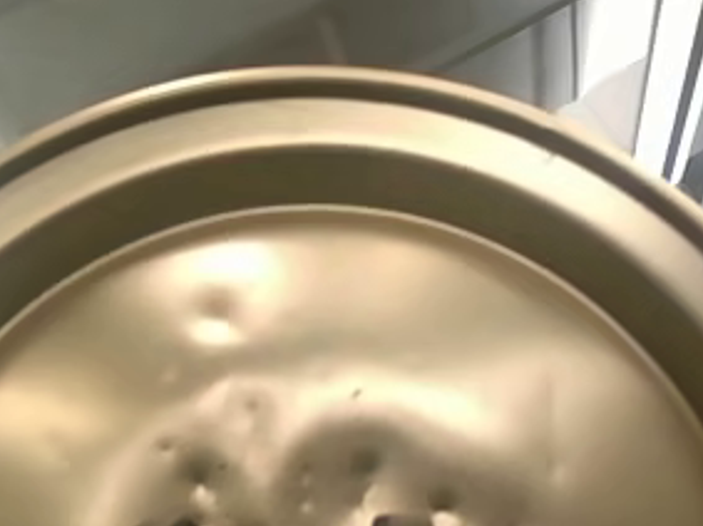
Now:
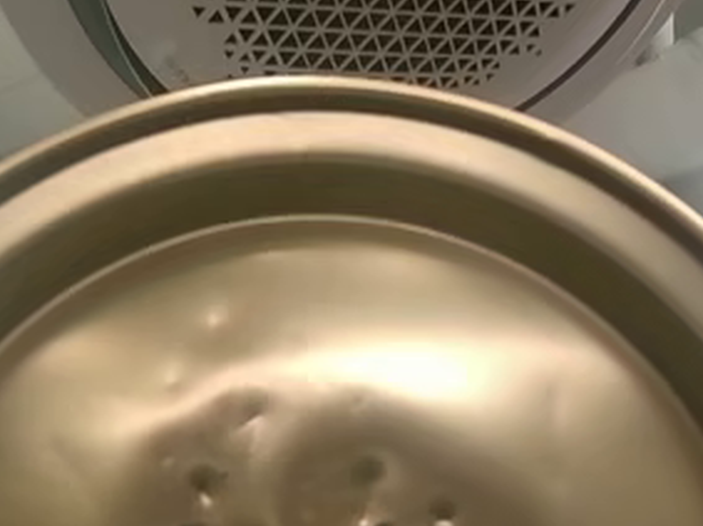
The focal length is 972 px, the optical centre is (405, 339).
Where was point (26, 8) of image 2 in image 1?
out of view
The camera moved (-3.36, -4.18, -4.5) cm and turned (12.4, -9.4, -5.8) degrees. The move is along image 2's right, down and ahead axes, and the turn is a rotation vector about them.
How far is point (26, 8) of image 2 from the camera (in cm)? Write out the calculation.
Same point in image 1: out of view, so can't triangulate
Estimated depth ≈ 118.6 cm
